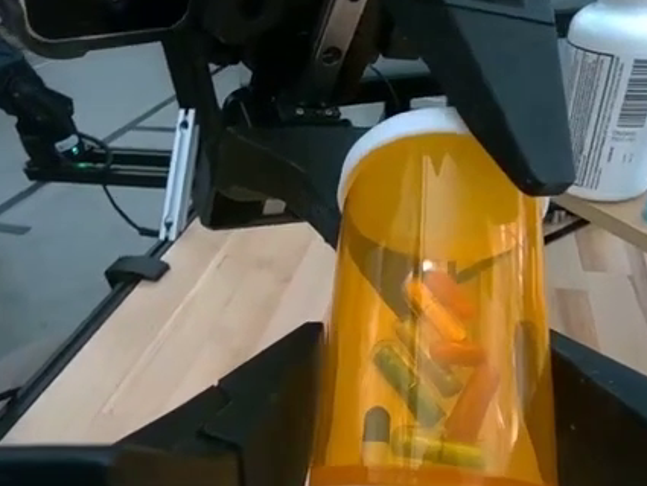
Prompt: If the camera pans right, will the white bottle at 631,86 drift toward the middle of the frame?
a: yes
b: no
Response: a

Prompt: Turn the image a quarter turn counterclockwise. Which of the white bottle at 631,86 or the orange pill vial at 437,305 would then be further left?
a: the orange pill vial
b: the white bottle
Response: b

Prompt: If a tracker's offset is estimated x minus true x (rightward positive), and it put the estimate on the orange pill vial at 437,305 when the truth was the white bottle at 631,86, is the offset negative or positive?
a: negative
b: positive
Response: a

Prompt: If a photographer sorted just the white bottle at 631,86 and the orange pill vial at 437,305 into near and far layers, would the white bottle at 631,86 go in the background or the foreground?
a: the foreground
b: the background
Response: b

